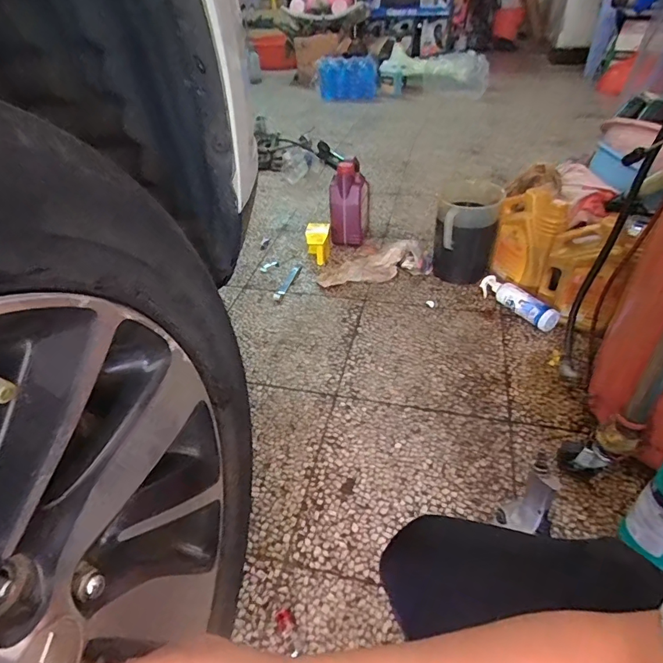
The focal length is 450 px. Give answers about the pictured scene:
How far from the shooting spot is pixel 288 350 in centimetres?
117.2

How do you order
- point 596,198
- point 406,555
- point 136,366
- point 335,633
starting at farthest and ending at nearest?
point 596,198 > point 335,633 > point 406,555 > point 136,366

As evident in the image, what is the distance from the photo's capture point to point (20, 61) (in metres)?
0.472

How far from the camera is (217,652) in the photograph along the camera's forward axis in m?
0.314

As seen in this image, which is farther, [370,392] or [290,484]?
[370,392]

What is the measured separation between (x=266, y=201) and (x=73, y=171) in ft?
5.583

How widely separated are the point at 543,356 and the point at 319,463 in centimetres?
61.5

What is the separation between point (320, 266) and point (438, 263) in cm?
36.9

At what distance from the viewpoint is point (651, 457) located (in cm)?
78.7

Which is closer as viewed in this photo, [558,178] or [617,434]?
[617,434]

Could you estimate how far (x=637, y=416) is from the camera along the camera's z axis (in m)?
0.746

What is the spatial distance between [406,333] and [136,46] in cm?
91.3

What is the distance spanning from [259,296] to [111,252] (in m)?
1.078

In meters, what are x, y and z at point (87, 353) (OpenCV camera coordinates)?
(-0.156, 0.014, 0.289)

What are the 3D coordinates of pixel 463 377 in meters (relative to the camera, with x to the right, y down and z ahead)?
(0.316, 0.109, 1.088)

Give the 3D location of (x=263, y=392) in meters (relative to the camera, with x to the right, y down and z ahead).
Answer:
(-0.162, 0.144, 1.077)

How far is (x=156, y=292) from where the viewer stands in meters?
0.346

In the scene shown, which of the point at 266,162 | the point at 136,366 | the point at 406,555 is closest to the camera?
the point at 136,366

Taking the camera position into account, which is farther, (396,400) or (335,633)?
(396,400)

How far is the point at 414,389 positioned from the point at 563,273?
1.609ft

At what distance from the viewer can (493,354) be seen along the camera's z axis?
1.133 meters

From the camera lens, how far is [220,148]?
0.454m

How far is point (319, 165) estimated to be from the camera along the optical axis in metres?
1.999
